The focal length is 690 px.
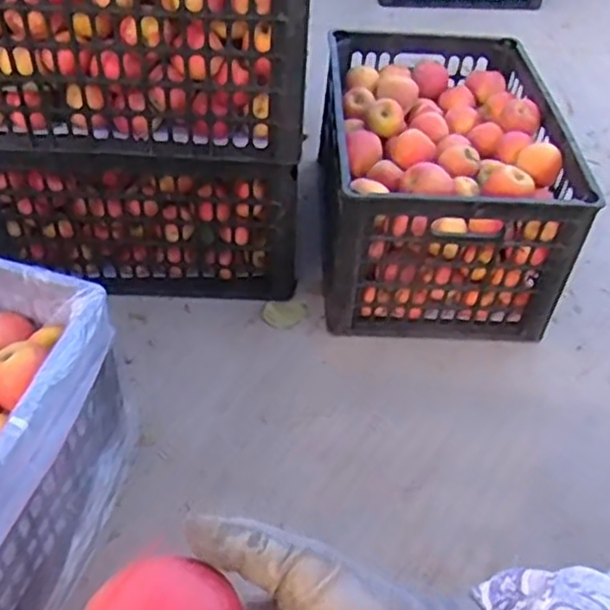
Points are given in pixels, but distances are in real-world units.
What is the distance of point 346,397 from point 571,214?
0.392 meters

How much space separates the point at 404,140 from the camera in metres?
1.076

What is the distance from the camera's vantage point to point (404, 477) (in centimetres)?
91.0

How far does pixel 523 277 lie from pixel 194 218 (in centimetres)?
49.1

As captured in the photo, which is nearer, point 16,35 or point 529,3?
point 16,35

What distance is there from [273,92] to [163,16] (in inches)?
6.30

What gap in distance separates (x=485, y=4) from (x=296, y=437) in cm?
159.9

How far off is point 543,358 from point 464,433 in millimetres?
191

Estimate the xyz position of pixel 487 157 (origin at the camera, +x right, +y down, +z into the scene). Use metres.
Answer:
(0.288, -0.234, 1.090)

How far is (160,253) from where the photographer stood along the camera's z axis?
107.1 centimetres

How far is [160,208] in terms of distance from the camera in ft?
3.294

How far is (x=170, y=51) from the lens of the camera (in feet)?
2.663

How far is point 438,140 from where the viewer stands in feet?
3.665

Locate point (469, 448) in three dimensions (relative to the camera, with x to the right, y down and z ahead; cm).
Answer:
(22.9, 19.9, 99.0)

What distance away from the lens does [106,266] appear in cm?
109.4

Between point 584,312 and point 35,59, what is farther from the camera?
point 584,312

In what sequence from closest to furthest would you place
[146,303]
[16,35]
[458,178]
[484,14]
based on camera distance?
[16,35]
[458,178]
[146,303]
[484,14]

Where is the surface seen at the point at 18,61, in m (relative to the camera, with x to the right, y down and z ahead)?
(-0.352, -0.300, 0.821)

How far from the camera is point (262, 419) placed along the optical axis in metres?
0.958

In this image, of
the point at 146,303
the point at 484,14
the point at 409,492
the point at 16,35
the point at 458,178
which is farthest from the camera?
the point at 484,14

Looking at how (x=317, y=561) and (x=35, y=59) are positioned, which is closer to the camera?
(x=317, y=561)

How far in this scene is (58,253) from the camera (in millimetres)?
1069

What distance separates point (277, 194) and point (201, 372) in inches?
11.25
